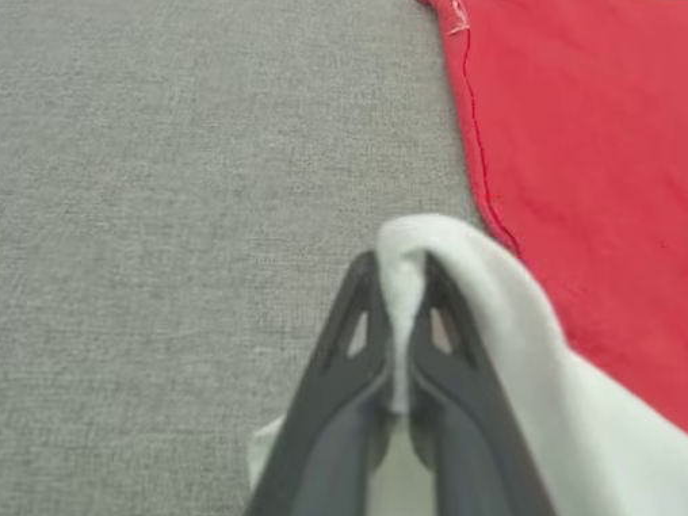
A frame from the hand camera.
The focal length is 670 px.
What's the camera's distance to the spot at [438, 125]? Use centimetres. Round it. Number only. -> 25
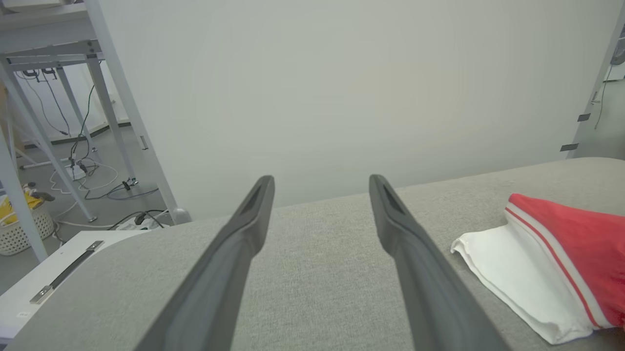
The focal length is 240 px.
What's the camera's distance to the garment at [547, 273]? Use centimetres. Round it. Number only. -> 24
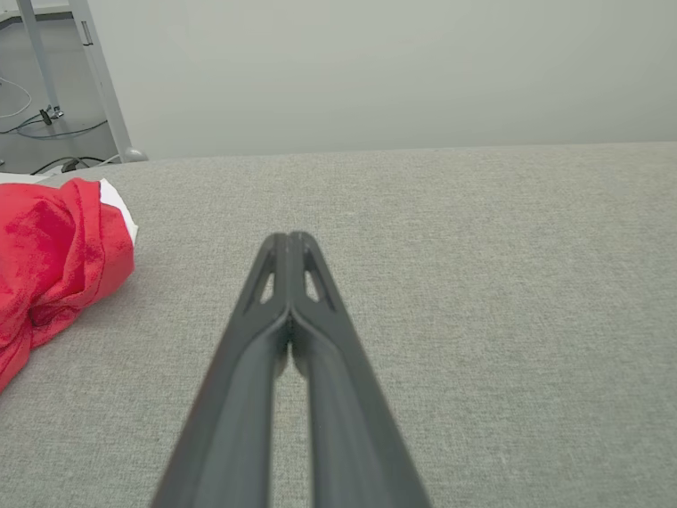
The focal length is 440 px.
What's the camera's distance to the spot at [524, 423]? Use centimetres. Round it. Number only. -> 24
